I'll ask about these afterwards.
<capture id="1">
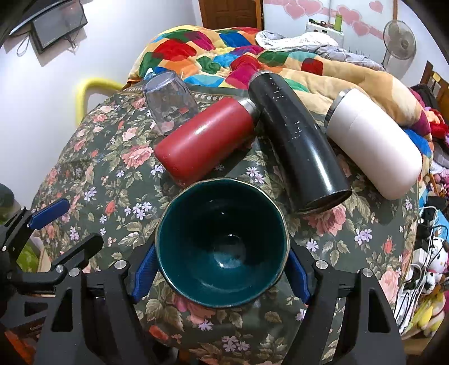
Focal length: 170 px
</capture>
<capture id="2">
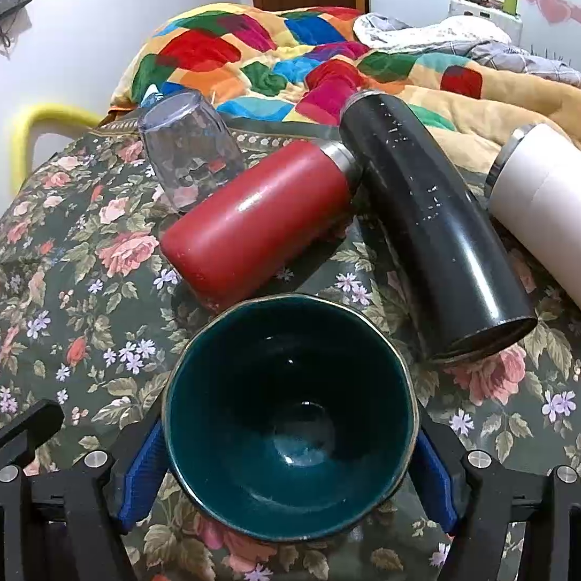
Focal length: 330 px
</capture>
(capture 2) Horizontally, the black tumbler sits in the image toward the right.
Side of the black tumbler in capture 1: right.
